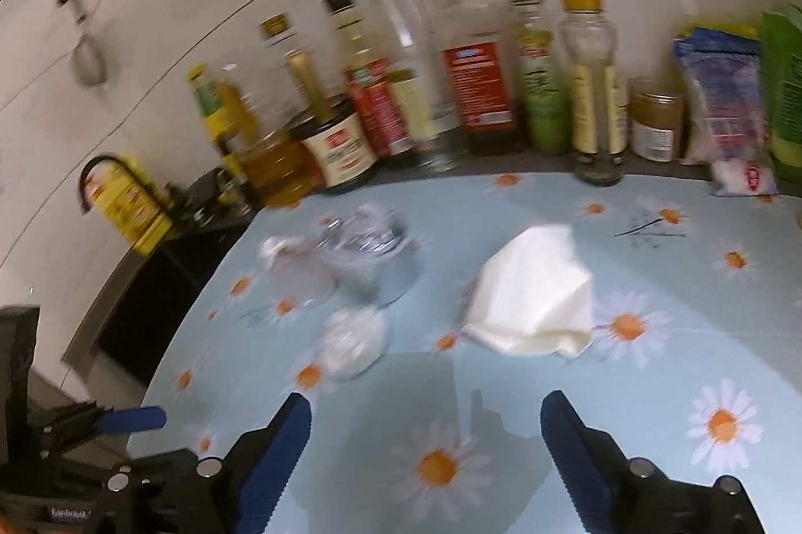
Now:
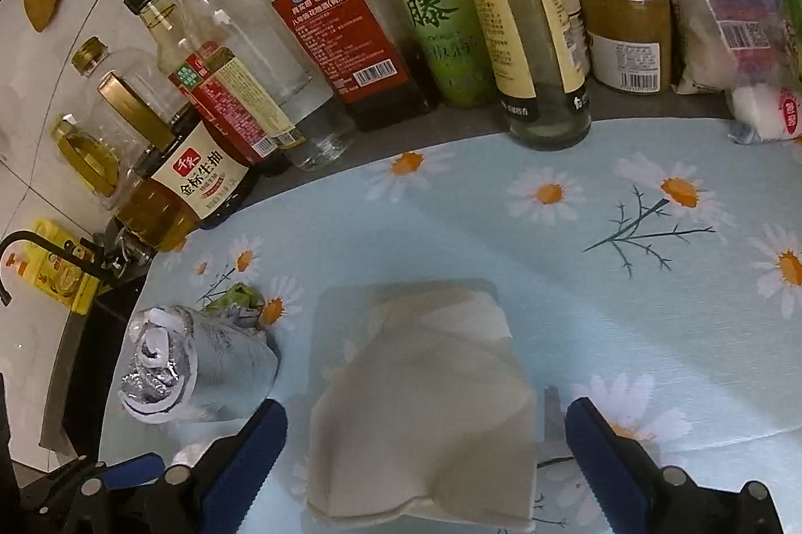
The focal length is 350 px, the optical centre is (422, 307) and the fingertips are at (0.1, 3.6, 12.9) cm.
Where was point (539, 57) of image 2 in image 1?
[600, 131]
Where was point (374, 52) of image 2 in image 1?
[500, 104]
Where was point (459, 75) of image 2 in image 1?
[547, 132]
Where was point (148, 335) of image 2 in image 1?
[360, 218]
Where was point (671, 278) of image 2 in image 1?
[659, 254]
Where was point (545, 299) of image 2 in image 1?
[590, 255]
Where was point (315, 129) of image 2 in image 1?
[443, 144]
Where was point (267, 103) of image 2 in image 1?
[423, 116]
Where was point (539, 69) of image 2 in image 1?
[599, 138]
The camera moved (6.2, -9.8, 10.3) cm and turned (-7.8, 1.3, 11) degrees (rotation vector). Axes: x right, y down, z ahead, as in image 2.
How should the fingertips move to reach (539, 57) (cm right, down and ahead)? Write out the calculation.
In image 1: (600, 131)
Lens distortion: too large to triangulate
Depth by eye ≈ 13.1 cm
Right of the camera ≈ 5.7 cm
Down from the camera ≈ -12.2 cm
Offset = (right, down, depth) − fingertips = (5.7, -12.2, 13.1) − (0.1, 3.6, 12.9) = (5.6, -15.8, 0.2) cm
Between the fingers? no
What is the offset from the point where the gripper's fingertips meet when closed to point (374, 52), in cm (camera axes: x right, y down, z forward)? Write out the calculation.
In image 1: (500, 104)
Lens distortion: too large to triangulate
Depth by eye ≈ 19.6 cm
Right of the camera ≈ -3.4 cm
Down from the camera ≈ -18.0 cm
Offset = (right, down, depth) − fingertips = (-3.4, -18.0, 19.6) − (0.1, 3.6, 12.9) = (-3.5, -21.6, 6.7) cm
Between the fingers? no
